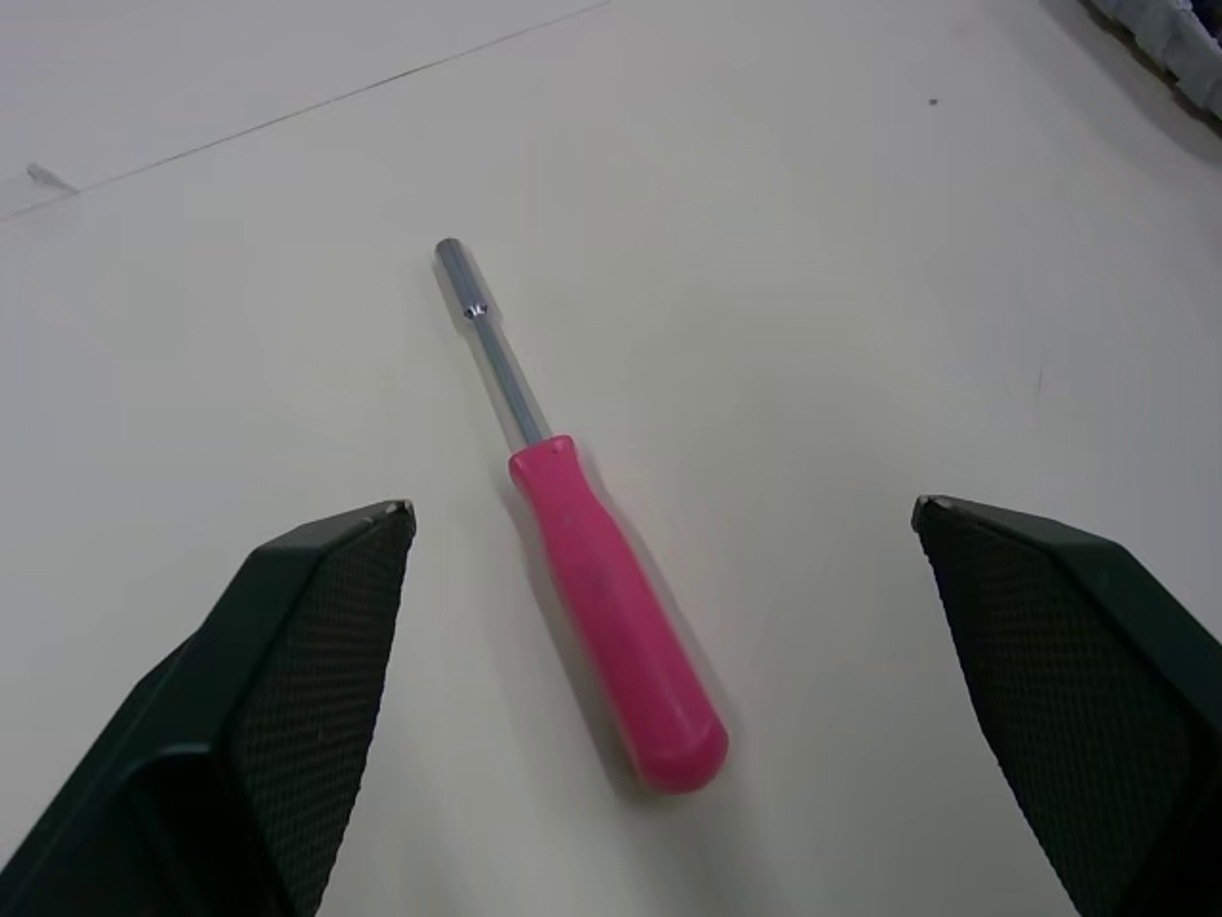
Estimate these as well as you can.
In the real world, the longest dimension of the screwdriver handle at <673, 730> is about 86 mm.
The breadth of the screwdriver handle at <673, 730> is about 19 mm.
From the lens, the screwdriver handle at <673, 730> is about 146 mm away.
